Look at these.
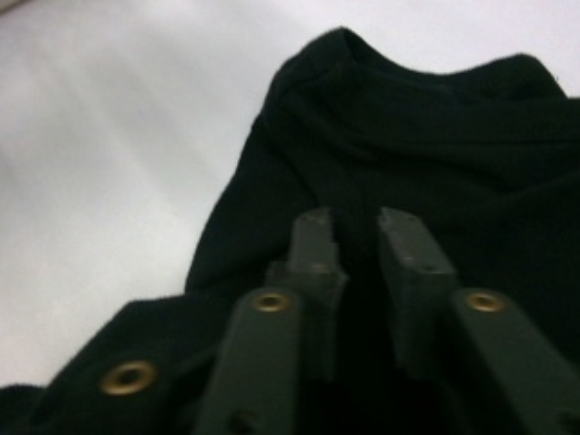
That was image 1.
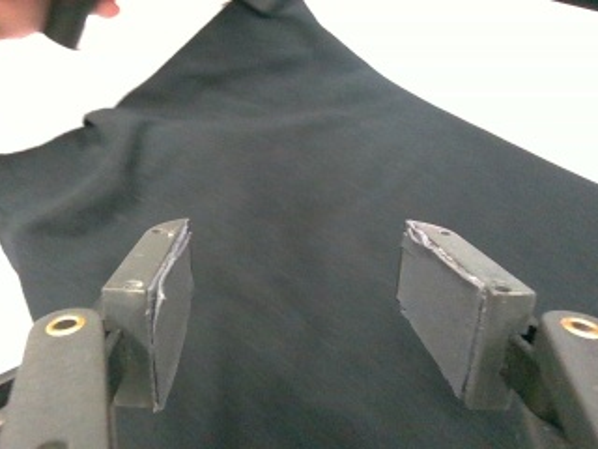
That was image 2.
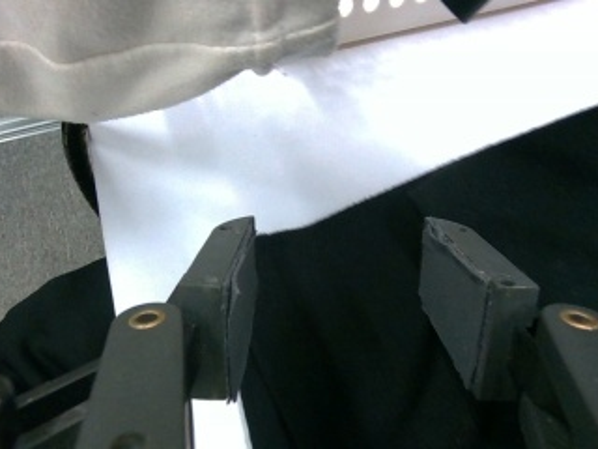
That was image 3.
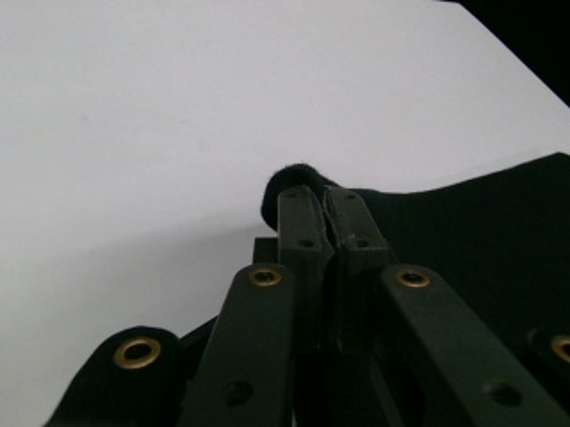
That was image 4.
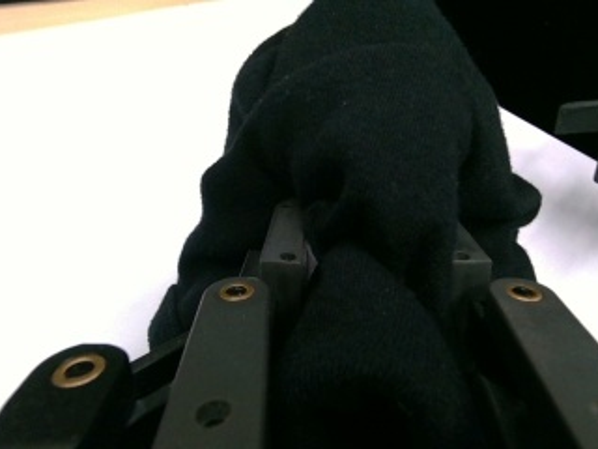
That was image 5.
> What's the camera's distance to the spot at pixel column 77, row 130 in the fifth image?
It's roughly 11.6 inches from the lens.
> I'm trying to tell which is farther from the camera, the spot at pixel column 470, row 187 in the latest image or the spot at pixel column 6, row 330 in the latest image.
The spot at pixel column 6, row 330 in the latest image sits farther back.
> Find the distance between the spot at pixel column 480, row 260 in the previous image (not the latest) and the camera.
I'd estimate 9.6 inches.
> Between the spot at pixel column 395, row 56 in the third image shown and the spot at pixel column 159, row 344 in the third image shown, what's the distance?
Straight line: 7.8 inches.
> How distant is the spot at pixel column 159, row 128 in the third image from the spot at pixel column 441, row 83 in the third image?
Straight line: 5.4 inches.
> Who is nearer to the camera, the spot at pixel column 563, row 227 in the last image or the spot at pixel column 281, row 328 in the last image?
The spot at pixel column 281, row 328 in the last image, it seems.
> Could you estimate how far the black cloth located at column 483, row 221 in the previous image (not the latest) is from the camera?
It's 10.4 inches away.
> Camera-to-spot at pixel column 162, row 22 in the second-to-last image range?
Roughly 10.9 inches.
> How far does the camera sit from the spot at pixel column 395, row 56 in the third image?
The spot at pixel column 395, row 56 in the third image sits about 8.4 inches away.
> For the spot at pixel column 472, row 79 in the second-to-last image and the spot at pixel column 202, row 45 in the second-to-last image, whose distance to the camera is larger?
That's the spot at pixel column 472, row 79 in the second-to-last image.
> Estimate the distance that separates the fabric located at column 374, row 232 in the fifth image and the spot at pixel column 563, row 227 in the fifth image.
Around 13.0 inches, point to point.
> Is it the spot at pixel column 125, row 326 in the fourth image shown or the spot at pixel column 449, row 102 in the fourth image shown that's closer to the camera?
The spot at pixel column 125, row 326 in the fourth image shown is closer to the camera.
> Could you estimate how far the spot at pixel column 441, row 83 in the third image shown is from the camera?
Around 7.9 inches.
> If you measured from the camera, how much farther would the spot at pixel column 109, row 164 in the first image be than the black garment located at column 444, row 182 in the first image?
Around 2.3 inches, I think.
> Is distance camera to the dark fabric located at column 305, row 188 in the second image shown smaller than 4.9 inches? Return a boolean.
false
